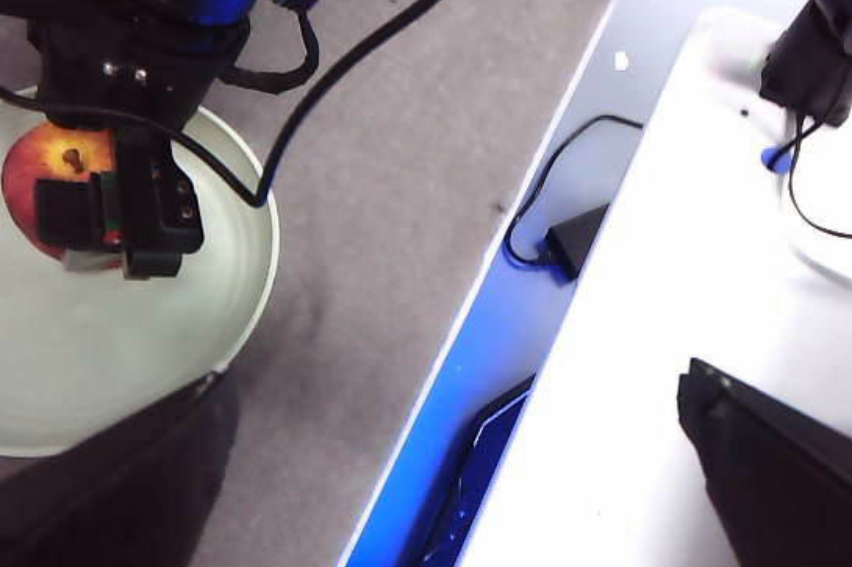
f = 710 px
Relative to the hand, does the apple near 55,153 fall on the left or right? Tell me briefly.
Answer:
From what I can see, left.
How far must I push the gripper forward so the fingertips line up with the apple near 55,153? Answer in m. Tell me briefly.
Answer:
About 0.180m.
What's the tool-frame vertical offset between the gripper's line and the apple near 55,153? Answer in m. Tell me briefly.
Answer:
Just 0.001m up.
